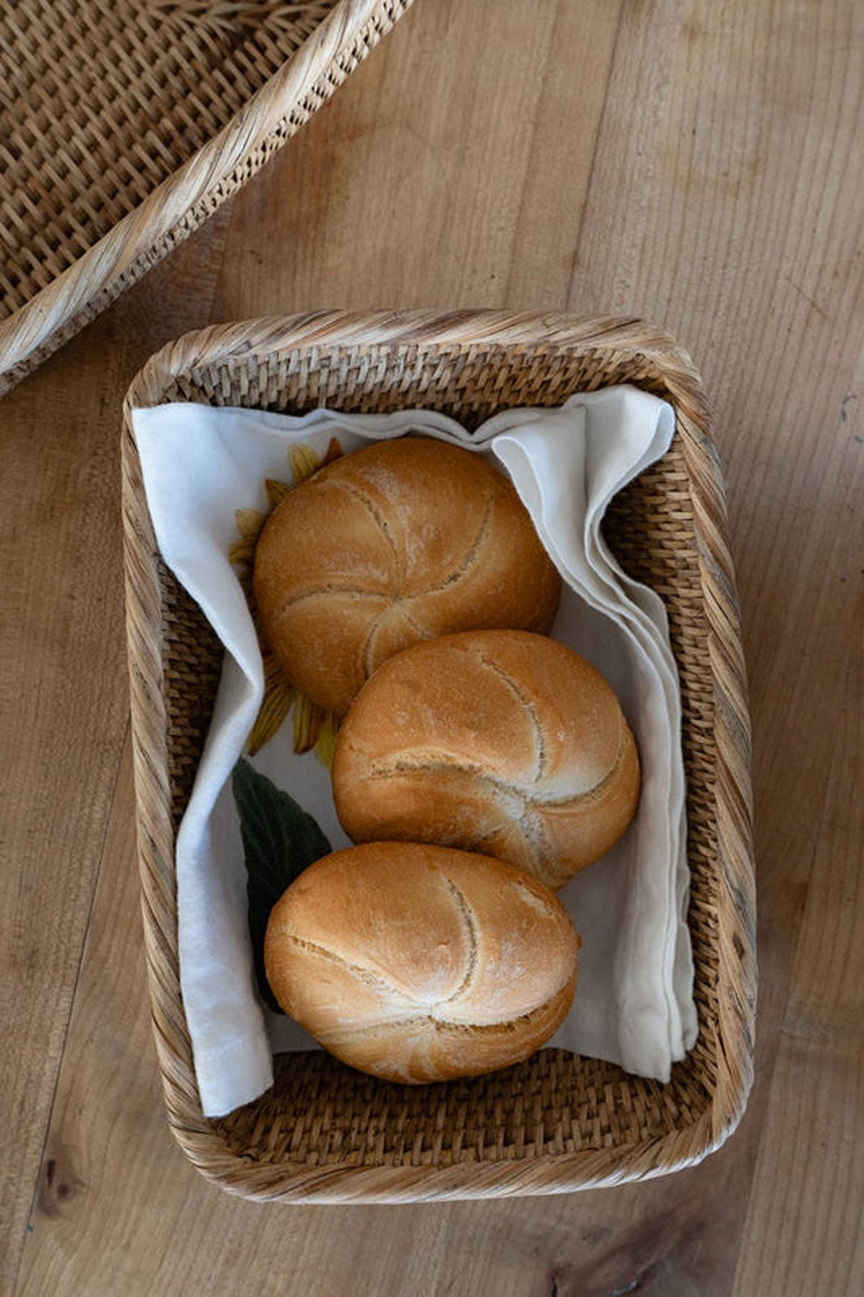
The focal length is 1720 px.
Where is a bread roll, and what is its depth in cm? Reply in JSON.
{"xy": [420, 962], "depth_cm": 52.5}
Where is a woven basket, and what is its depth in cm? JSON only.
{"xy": [175, 714], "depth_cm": 57.9}
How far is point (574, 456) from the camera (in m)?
0.59
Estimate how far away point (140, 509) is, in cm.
55.9
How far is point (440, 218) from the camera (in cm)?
65.4
